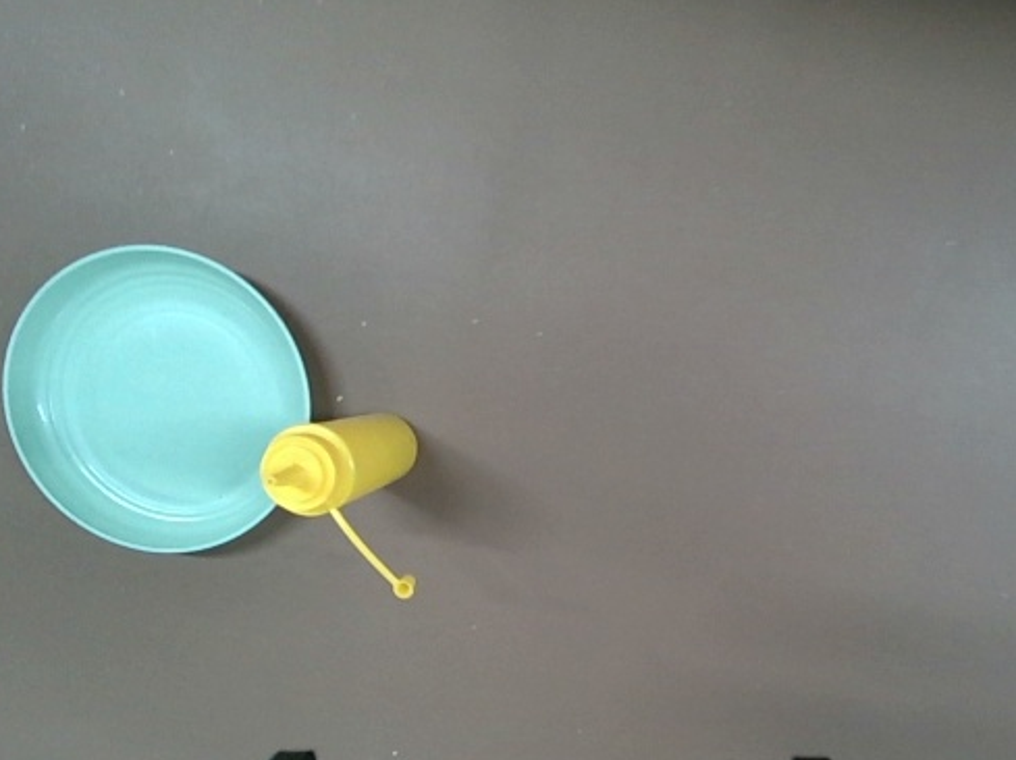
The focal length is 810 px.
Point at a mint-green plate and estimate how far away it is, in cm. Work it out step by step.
Pixel: (154, 374)
Edge pixels: (95, 532), (209, 260)
Apparent size = sqrt((209 - 95)^2 + (532 - 260)^2) = 295 px
True size: about 19.7 cm
Distance from the camera = focal length * true size / apparent size = 810 * 19.7 / 295 = 54.1 cm
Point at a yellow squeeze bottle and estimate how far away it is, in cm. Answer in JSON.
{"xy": [321, 466], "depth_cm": 39.5}
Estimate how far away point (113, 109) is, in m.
0.51
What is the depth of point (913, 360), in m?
0.54
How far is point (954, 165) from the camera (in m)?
0.52
